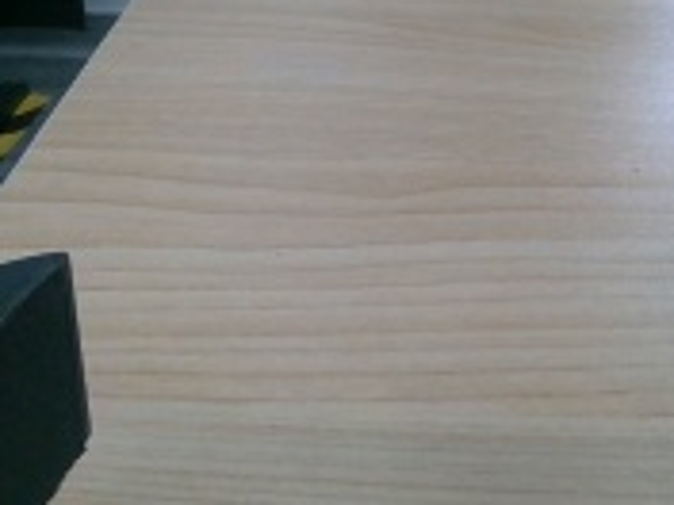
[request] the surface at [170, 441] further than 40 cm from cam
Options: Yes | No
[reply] No
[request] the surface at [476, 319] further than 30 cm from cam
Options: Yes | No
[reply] No
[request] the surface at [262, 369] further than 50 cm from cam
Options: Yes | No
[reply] No
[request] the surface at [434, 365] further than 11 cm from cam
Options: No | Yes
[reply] Yes
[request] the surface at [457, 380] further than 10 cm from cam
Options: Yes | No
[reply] Yes
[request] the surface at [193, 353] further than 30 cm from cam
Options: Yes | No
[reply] No
